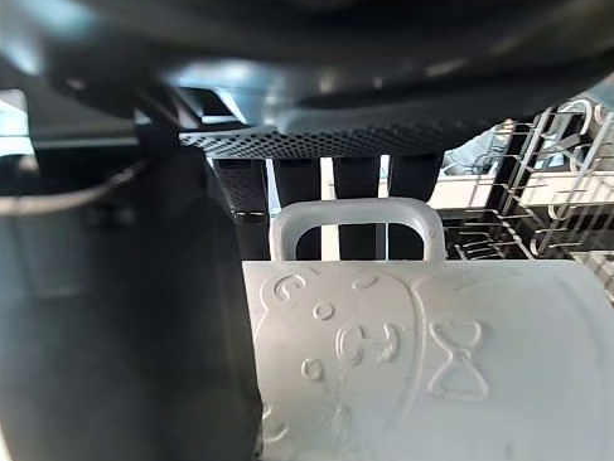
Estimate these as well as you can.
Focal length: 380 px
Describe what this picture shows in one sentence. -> A close-up wrist-camera view shows dark gripper parts in front of a pale panel with a handle and a raised bear face and bow design, with wire dish racks behind it.
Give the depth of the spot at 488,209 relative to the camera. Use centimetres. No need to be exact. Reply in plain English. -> I'd estimate 66 cm.
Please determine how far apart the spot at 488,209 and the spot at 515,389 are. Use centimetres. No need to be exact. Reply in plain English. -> I get 66 cm.
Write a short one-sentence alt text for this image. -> A pale, handled board embossed with a bear face sits near wire racks, partly blocked by dark robot gripper parts.
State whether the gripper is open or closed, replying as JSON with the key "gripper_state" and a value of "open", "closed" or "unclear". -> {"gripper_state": "unclear"}
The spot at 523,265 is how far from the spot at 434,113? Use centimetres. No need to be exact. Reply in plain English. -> roughly 4 cm
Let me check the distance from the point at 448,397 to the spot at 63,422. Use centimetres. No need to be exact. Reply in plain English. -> Somewhere around 6 cm.
